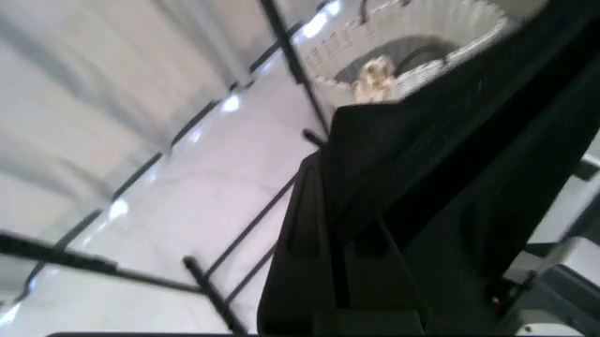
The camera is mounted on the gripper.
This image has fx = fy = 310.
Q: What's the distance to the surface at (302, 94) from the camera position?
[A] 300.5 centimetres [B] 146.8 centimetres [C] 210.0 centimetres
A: B
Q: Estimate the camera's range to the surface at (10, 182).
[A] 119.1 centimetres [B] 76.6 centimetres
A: A
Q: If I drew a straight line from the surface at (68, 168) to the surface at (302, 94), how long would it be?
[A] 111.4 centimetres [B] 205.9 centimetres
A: A
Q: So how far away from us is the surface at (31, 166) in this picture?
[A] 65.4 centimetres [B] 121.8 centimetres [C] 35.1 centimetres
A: B
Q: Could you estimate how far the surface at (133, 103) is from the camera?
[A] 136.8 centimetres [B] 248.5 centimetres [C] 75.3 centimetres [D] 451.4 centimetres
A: A
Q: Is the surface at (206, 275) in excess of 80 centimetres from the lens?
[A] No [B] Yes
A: B
